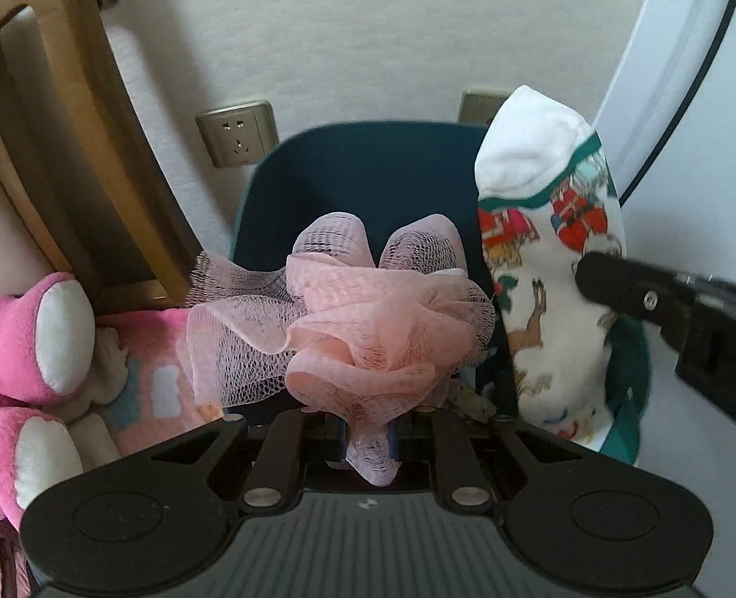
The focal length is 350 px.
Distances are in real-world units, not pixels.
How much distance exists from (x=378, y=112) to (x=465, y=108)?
0.308 feet

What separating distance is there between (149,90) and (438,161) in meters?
0.280

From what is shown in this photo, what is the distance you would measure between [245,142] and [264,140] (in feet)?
0.069

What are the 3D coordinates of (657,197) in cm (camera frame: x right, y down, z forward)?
(33.7, -12.3, 29.8)

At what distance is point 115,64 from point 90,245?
0.241 m

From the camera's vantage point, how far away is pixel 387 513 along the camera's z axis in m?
0.057

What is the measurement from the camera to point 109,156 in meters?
0.216

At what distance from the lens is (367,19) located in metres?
0.234

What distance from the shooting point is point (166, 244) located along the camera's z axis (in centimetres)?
31.8

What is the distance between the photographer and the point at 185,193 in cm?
38.9

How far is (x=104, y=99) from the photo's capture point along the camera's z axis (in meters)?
0.185

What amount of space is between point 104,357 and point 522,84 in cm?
59.5

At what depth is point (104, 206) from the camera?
29.7 centimetres

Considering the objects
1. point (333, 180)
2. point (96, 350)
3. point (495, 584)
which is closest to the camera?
point (495, 584)

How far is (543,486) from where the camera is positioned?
0.059 meters

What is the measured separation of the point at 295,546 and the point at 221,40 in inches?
13.44

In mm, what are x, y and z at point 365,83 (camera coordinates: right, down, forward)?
(-3, -210, 299)

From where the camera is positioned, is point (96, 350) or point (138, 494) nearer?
point (138, 494)

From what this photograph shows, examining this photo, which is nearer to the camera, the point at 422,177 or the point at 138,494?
the point at 138,494

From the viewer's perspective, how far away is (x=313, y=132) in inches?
7.98

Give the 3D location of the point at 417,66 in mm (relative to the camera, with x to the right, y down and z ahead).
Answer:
(47, -223, 284)

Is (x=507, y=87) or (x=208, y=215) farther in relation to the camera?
(x=208, y=215)

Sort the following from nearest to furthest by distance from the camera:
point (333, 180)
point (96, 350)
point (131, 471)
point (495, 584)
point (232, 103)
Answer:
point (495, 584) → point (131, 471) → point (333, 180) → point (232, 103) → point (96, 350)
